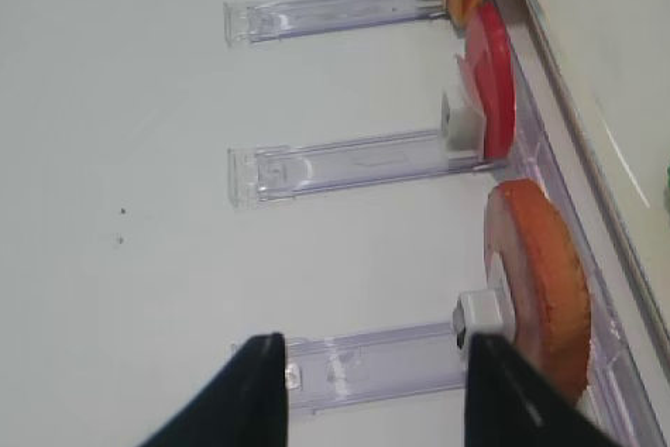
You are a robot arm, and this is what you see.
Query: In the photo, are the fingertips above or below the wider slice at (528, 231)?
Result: The fingertips appear below the wider slice at (528, 231) in the photo.
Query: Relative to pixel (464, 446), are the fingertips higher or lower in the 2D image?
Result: The fingertips are higher in the 2D image.
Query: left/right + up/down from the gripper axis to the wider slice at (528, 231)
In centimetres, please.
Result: Move 5.8 centimeters to the right and 3.3 centimeters down.
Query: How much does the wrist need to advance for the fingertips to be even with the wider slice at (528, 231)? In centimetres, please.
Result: Approx. 13.1 centimeters.
